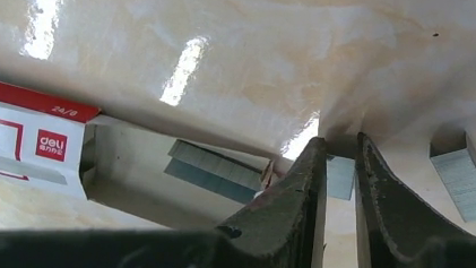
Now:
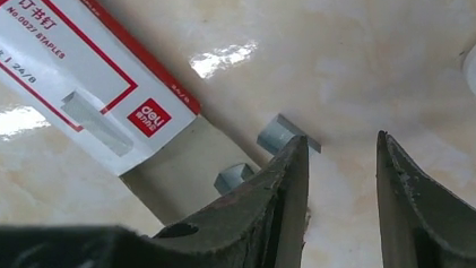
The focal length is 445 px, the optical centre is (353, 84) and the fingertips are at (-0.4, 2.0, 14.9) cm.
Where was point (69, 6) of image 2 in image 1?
out of view
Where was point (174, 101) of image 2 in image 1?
[58, 121]
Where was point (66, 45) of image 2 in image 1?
out of view
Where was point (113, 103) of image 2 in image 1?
[17, 149]
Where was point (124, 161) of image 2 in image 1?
[74, 186]
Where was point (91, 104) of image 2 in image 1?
[7, 158]
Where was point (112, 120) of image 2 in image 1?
[29, 162]
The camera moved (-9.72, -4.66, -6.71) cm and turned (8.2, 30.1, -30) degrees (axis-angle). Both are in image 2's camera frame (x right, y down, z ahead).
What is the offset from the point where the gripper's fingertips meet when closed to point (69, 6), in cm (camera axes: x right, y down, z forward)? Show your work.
Match in image 1: out of view, so can't triangulate
Depth ~ 13.1 cm
Right of the camera = (x - centre x) * depth / focal length = (69 - 353) * 13.1 / 445 = -8.4 cm
Down from the camera = (y - centre y) * depth / focal length = (6 - 84) * 13.1 / 445 = -2.3 cm
From the fingertips = (right, down, depth) - fingertips = (-8.4, -2.3, 13.1) - (-0.4, 2.0, 14.9) = (-8.0, -4.3, -1.8) cm
Would closing now pinch that exact spot? no
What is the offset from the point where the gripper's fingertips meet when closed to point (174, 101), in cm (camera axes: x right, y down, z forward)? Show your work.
Match in image 1: (58, 121)
Lens distortion: small
With the camera's turn undone = (58, 121) rotated by (-8.2, -30.1, 30) degrees = (-495, -135)
Shift in x = -495 - 174 = -669 px
Pixels from centre = -495 - 353 = -848 px
Depth = (focal length * move right - pixels from centre * move ahead) / shift = (445 * (-9.72) - (-848) * (-6.71)) / (-669) = (-4325.4 - 5690.08) / (-669) = -10015.48 / (-669) = 15.0 cm
Right of the camera = (x - centre x) * depth / focal length = (174 - 353) * 15.0 / 445 = -6.0 cm
Down from the camera = (y - centre y) * depth / focal length = (101 - 84) * 15.0 / 445 = 0.6 cm
From the fingertips = (right, down, depth) - fingertips = (-6.0, 0.6, 15.0) - (-0.4, 2.0, 14.9) = (-5.6, -1.4, 0.1) cm
Would closing now pinch that exact spot? no
